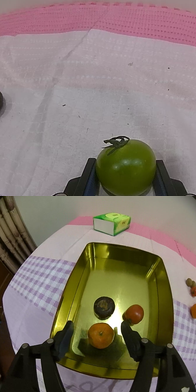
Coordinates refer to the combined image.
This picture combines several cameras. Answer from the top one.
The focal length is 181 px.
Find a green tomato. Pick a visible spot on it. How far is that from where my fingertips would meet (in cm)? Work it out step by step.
Where the fingertips would meet: at (126, 167), depth ≈ 12.9 cm
Green tomato: at (126, 171), depth ≈ 9.6 cm
Forward = object depth - fingertip depth = 9.6 - 12.9 = -3.3 cm
Right of the fingertips ≈ 0.0 cm
Down from the fingertips ≈ -0.7 cm
Total distance = √(forward² + right² + down²) = √((-3.3)² + 0.0² + (-0.7)²) = 3.4 cm
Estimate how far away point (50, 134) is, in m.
0.139
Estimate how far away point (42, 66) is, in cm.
19.6
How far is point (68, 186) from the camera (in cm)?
8.9
